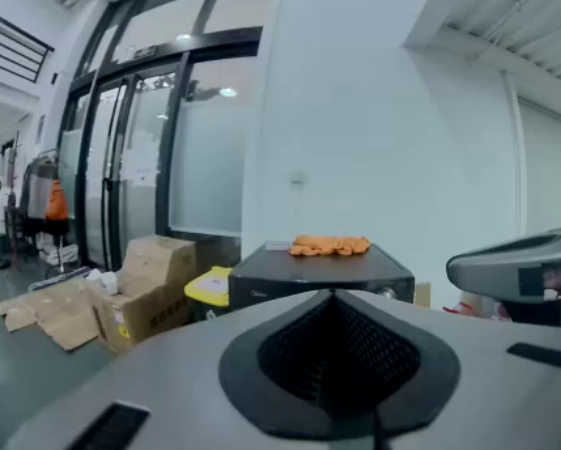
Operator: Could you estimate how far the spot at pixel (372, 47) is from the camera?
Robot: I'd estimate 107 cm.
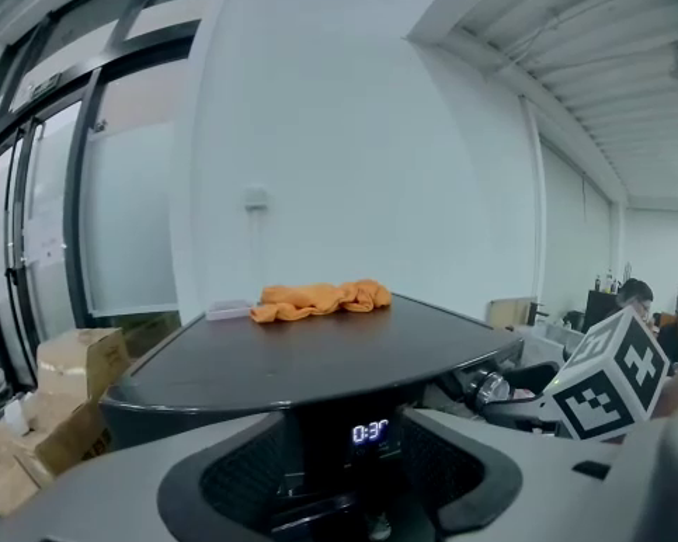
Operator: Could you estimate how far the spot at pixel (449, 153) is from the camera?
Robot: I'd estimate 111 cm.
